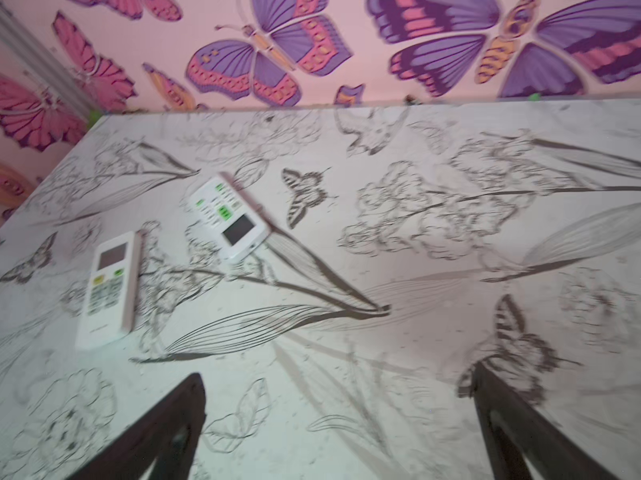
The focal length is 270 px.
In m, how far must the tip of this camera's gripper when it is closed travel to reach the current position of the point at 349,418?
0.15

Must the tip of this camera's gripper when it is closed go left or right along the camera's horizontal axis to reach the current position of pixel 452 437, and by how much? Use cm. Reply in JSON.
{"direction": "right", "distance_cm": 9.2}

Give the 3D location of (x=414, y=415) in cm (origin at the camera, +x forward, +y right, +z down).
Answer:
(20.8, 7.3, 12.7)

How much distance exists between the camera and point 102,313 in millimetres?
320

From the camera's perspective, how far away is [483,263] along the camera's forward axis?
246mm

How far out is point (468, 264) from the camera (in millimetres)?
249

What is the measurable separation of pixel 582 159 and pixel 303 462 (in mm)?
381

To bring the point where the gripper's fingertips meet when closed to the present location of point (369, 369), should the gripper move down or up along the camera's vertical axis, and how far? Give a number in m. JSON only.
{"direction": "down", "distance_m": 0.055}

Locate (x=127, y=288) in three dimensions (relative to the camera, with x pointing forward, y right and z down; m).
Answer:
(0.330, -0.221, 0.052)

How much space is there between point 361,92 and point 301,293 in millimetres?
314

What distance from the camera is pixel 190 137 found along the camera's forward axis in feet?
1.56

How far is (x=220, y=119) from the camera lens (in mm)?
481

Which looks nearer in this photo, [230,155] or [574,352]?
[574,352]

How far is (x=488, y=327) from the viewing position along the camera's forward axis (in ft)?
0.72

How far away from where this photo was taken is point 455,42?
12.89 inches

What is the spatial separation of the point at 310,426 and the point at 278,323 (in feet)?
0.29

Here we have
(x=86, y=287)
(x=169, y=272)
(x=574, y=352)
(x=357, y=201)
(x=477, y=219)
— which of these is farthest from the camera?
(x=86, y=287)

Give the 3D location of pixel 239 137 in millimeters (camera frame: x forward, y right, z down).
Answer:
(441, -128, -155)

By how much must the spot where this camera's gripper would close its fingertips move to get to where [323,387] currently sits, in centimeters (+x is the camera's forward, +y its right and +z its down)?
(14.0, -0.2, 7.0)

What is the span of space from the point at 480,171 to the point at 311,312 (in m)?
0.24

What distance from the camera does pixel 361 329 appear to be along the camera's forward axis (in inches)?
9.81

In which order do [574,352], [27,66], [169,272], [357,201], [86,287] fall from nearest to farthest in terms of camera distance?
[574,352], [357,201], [169,272], [86,287], [27,66]

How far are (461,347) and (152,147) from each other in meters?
0.55

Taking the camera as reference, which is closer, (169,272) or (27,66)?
(169,272)

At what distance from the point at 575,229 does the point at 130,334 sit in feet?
1.53

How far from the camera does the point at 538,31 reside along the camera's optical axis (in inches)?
11.54

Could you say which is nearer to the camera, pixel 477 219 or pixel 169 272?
pixel 477 219
